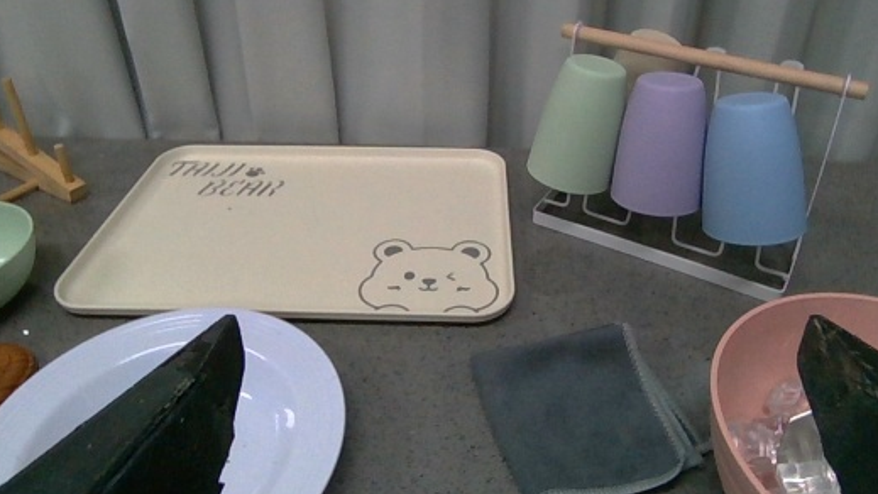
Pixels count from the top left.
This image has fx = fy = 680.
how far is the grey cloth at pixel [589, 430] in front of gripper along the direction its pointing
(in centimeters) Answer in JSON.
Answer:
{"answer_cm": 22}
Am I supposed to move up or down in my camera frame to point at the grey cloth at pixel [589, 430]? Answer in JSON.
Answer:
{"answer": "down"}
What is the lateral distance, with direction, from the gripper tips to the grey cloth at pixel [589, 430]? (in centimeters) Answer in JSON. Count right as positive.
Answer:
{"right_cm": 8}
